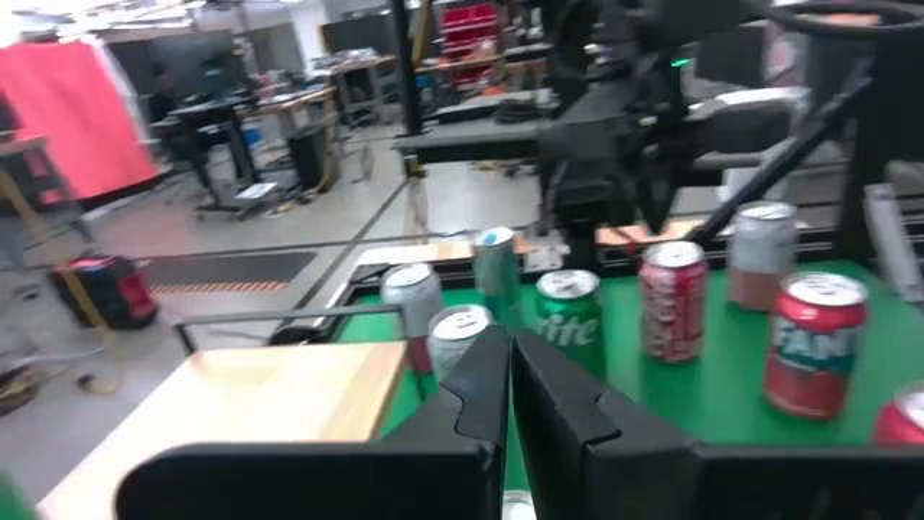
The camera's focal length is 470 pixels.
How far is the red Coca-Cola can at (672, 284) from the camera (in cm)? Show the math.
True size ≈ 12.8 cm
Endpoints: (672, 241), (672, 361)
Size in pixels = 361 - 241 = 120 px
Distance = focal length · true size / size in pixels = 470 · 12.8 / 120 = 50.1 cm
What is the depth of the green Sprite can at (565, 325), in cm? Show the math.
True size ≈ 6.2 cm
Endpoints: (536, 325), (601, 325)
Size in pixels = 601 - 536 = 65 px
Distance = focal length · true size / size in pixels = 470 · 6.2 / 65 = 44.8 cm
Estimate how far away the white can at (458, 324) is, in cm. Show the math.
True size ≈ 6.4 cm
Endpoints: (430, 358), (475, 305)
Size in pixels = √((475 - 430)² + (358 - 305)²) = 70 px
Distance = focal length · true size / size in pixels = 470 · 6.4 / 70 = 43.0 cm
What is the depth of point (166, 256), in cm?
346.2
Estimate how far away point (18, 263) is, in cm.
310.6
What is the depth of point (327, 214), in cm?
382.6
